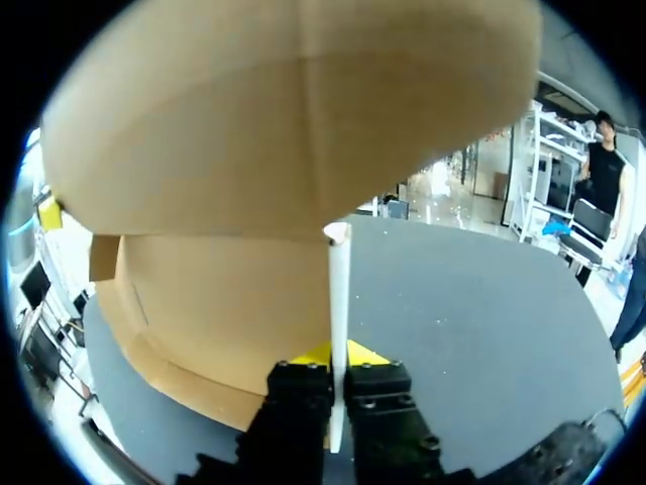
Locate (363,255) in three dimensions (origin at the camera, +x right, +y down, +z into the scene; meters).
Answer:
(0.049, -0.008, 0.389)

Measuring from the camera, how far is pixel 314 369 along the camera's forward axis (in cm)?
7.4

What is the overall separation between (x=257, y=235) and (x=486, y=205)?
147.88 inches

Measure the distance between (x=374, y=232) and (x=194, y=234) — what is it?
0.412 metres

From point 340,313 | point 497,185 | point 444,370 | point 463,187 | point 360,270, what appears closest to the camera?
point 340,313

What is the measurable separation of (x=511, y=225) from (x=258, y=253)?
3.526 meters

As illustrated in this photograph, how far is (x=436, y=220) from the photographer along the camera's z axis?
2.605 meters

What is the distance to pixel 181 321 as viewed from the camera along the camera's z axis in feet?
0.413

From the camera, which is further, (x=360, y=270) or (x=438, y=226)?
(x=438, y=226)

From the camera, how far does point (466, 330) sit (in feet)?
0.706

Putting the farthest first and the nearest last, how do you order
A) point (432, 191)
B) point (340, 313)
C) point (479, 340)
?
1. point (432, 191)
2. point (479, 340)
3. point (340, 313)

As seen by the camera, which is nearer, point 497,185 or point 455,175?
point 497,185

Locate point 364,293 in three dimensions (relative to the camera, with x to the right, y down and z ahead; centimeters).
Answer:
(3.9, 4.8, 29.5)

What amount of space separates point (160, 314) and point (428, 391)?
0.821 ft

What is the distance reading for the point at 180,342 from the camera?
13.4cm

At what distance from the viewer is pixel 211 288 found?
113 millimetres

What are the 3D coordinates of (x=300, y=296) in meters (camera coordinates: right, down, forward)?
(-0.019, 0.019, 0.108)

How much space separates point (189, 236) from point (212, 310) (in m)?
0.050

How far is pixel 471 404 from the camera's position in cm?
13.5

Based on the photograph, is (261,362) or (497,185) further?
(497,185)

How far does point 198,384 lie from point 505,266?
0.506m

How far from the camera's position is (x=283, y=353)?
0.122 meters

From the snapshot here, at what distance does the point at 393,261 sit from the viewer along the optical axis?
36.5cm
